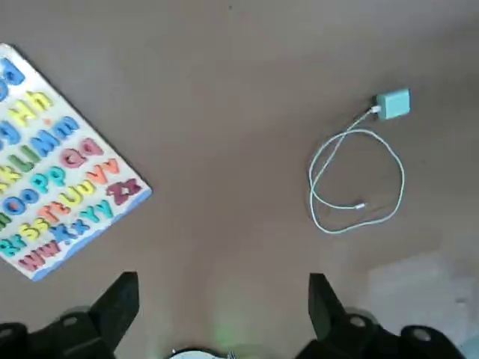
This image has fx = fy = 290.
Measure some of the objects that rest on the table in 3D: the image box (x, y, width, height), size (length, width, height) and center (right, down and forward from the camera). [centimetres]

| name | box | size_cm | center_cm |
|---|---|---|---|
| white charger with cable | [308, 89, 102, 145] | [25.0, 16.4, 2.6] | [21.1, -2.9, 52.7] |

